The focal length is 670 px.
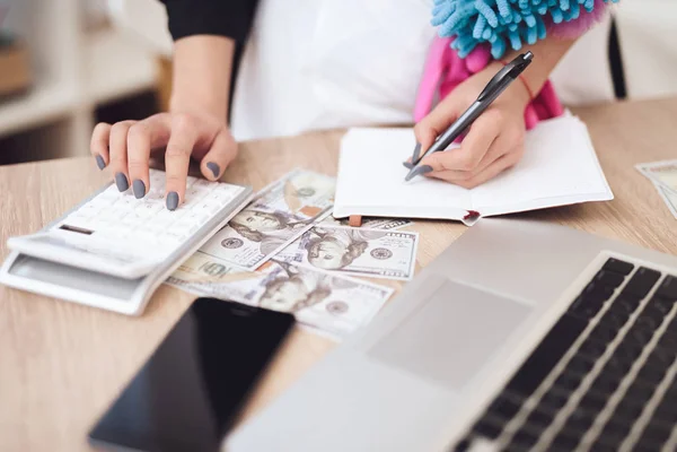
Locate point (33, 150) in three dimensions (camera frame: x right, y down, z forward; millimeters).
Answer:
(-923, -227, 2027)

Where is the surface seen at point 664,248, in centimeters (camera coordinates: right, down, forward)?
(31, 2, 64)

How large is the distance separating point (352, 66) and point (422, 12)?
114 millimetres

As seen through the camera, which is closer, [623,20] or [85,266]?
[85,266]

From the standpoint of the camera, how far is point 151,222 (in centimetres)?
63

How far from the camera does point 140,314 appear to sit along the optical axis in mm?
545

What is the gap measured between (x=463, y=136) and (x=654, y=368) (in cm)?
39

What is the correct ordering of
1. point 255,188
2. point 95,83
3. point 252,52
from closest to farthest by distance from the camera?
point 255,188, point 252,52, point 95,83

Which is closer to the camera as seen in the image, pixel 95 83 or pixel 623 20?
pixel 623 20

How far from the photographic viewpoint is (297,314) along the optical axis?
1.80ft

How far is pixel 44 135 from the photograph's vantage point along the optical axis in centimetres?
201

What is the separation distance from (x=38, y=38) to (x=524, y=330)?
1849 mm

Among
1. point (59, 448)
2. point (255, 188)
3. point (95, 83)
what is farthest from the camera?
point (95, 83)

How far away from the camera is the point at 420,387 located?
1.49ft

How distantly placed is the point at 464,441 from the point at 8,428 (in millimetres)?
296

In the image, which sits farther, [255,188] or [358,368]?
[255,188]

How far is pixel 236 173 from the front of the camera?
78 cm

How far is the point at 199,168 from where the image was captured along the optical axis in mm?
779

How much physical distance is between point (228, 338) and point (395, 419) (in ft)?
0.49

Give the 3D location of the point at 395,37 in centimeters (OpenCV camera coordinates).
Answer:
(8, -25, 89)

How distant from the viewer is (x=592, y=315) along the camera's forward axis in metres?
0.52

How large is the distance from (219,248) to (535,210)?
324 mm

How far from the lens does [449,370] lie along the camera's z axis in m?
0.47
